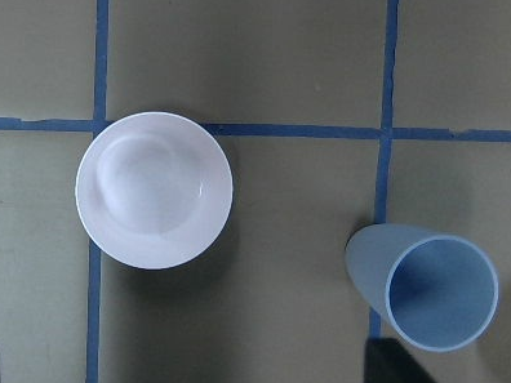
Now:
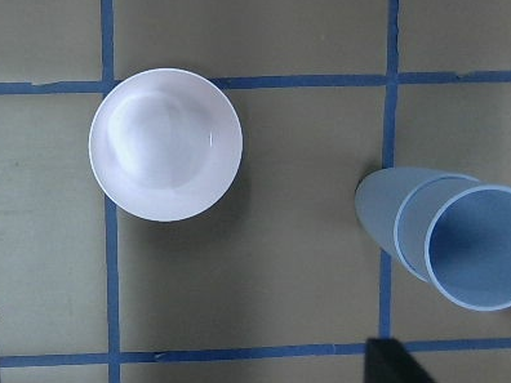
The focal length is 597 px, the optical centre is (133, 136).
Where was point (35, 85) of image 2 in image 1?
[24, 121]
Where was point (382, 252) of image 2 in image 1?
[371, 311]
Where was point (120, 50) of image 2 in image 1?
[113, 91]
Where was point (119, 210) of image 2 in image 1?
[103, 255]
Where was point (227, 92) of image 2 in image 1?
[219, 138]
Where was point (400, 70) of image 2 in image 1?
[394, 125]
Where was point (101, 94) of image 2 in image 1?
[91, 134]
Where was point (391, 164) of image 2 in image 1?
[383, 220]
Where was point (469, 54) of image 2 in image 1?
[464, 113]
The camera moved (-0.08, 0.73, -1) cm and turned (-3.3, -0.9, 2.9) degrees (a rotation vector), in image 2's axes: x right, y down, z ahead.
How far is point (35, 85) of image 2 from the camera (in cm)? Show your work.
Match in image 1: (24, 121)
Lens distortion: small
Without the rotation = (24, 121) rotated by (3.3, 0.9, -2.9) degrees = (32, 92)
Parallax in y = 92 − 85 = 7 px, too small to triangulate
Depth ≈ 50.0 cm
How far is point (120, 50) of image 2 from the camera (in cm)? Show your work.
Match in image 1: (113, 91)
Lens distortion: small
Without the rotation = (113, 91) rotated by (3.3, 0.9, -2.9) degrees = (119, 57)
Parallax in y = 57 − 50 = 7 px, too small to triangulate
Depth ≈ 49.9 cm
